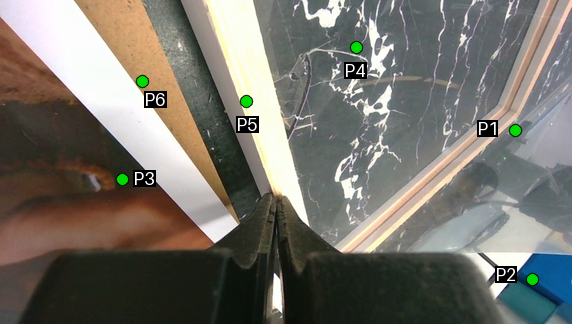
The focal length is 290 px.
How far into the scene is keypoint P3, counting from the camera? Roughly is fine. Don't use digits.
eleven centimetres
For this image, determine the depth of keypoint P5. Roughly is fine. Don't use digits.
twelve centimetres
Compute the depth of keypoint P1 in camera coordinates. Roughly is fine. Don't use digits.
forty-six centimetres
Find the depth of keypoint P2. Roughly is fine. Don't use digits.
two hundred seven centimetres
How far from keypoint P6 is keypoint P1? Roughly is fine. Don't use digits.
fifty-six centimetres
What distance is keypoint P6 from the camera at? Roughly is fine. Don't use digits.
ten centimetres
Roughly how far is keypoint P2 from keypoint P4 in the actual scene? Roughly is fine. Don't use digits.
two hundred seventy-five centimetres
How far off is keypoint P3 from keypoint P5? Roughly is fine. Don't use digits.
six centimetres
